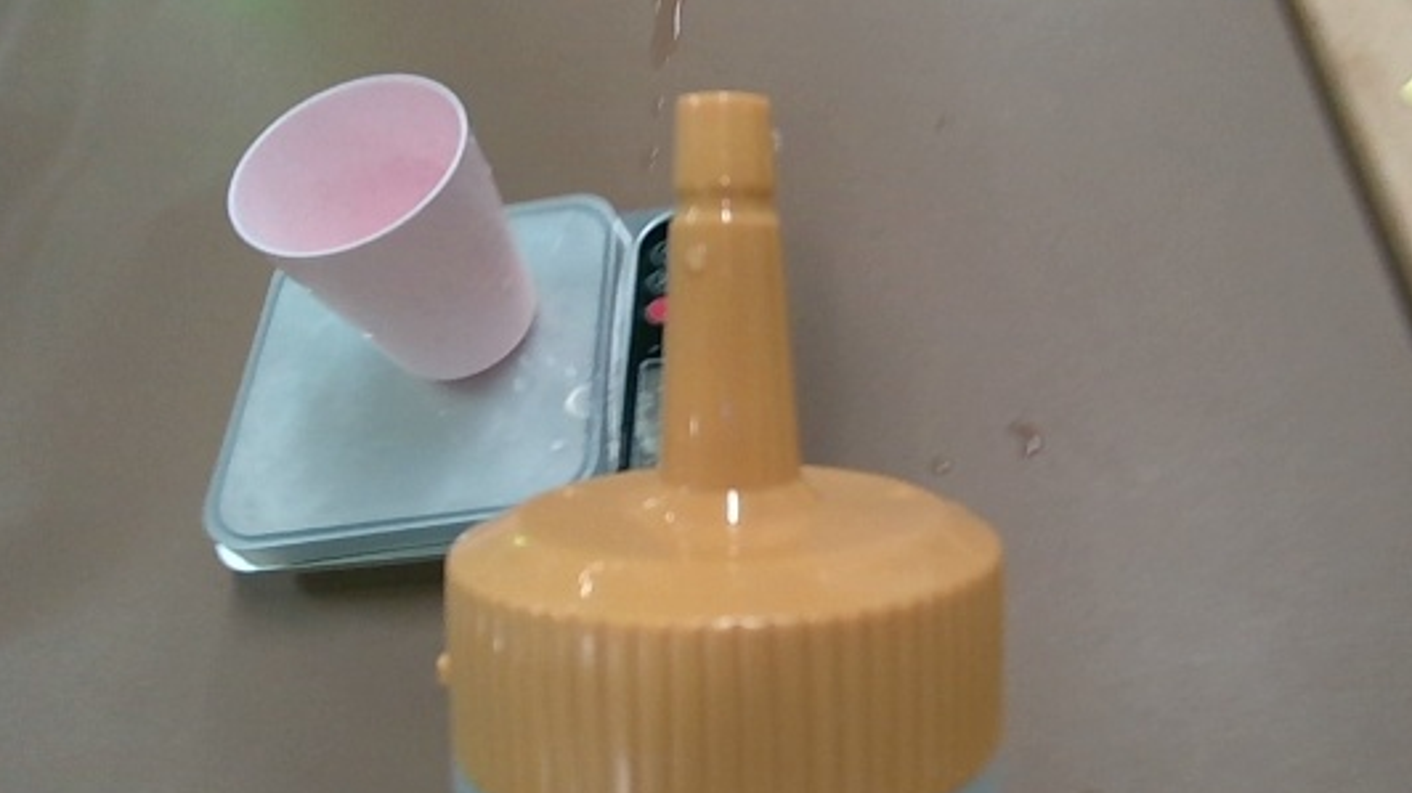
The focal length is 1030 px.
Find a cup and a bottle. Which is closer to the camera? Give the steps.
Cup: at (364, 189), depth ≈ 34.7 cm
Bottle: at (723, 659), depth ≈ 7.7 cm
Depths: 7.7 < 34.7
Closer to the camera: bottle
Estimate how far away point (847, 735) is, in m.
0.080
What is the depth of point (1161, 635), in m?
0.324
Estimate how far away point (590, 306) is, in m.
0.384
